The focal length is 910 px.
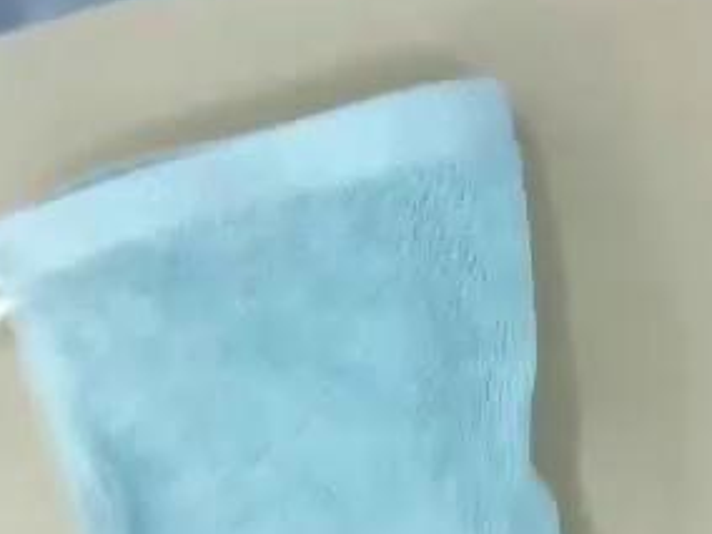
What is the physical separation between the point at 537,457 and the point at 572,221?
7.5 centimetres

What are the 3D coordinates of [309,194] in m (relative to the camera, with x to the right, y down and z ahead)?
(-0.013, -0.020, 0.254)

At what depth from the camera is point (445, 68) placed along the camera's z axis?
27.3cm

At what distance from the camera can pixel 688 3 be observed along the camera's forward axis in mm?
255

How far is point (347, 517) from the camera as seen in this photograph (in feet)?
0.871

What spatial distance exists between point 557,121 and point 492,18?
0.037 metres

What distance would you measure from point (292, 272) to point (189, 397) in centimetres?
5.2

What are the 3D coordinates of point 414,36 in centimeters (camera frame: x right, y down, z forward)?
(1.7, -7.1, 27.4)

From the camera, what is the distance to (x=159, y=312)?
271mm

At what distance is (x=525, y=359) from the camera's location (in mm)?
243

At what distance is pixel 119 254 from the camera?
10.59 inches

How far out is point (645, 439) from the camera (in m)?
0.270

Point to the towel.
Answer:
[294,422]

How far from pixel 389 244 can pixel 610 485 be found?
0.347 ft

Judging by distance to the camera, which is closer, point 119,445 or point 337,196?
point 337,196

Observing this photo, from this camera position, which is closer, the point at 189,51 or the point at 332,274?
the point at 332,274

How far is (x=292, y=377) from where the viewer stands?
0.870ft
